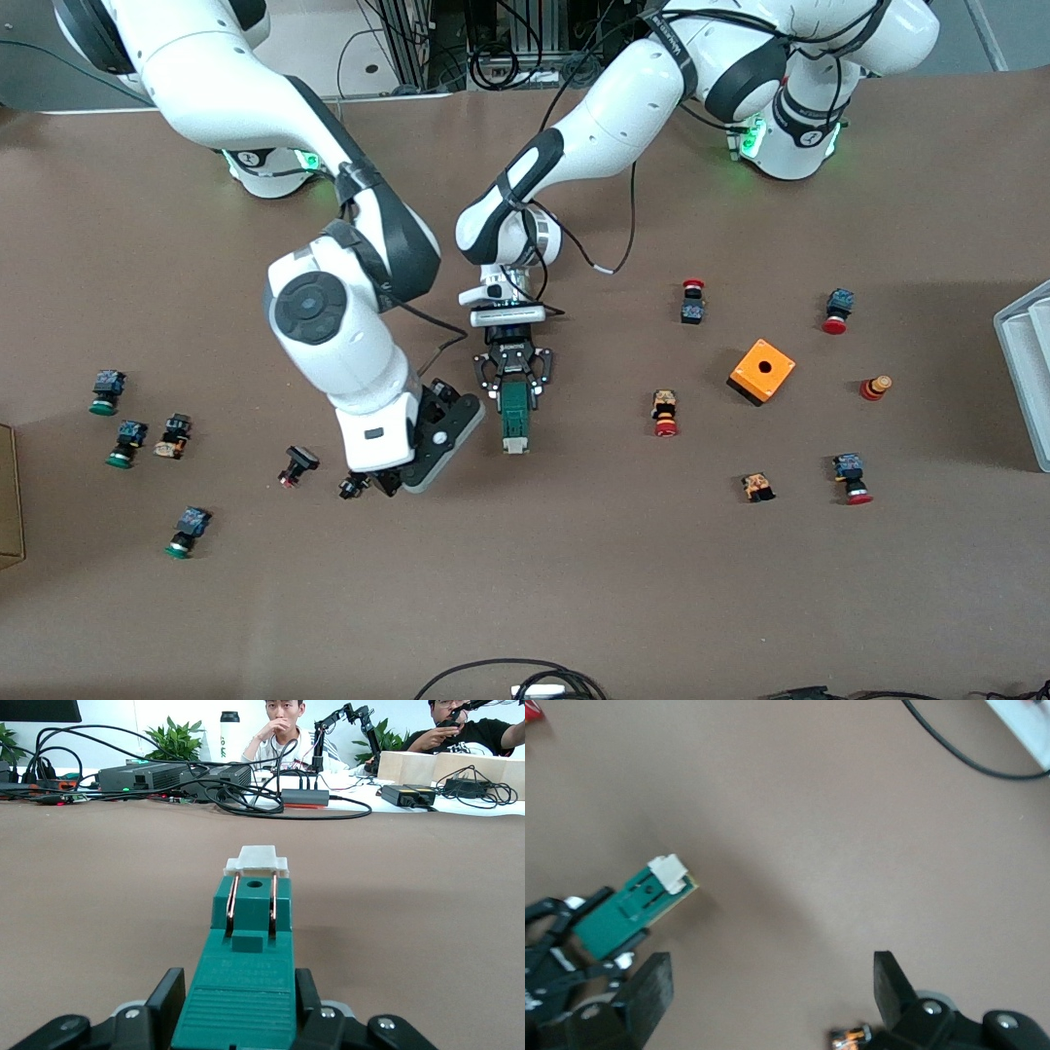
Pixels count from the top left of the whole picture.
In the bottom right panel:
* **end effector tip to the switch near (633, 906) distance:** 24 centimeters
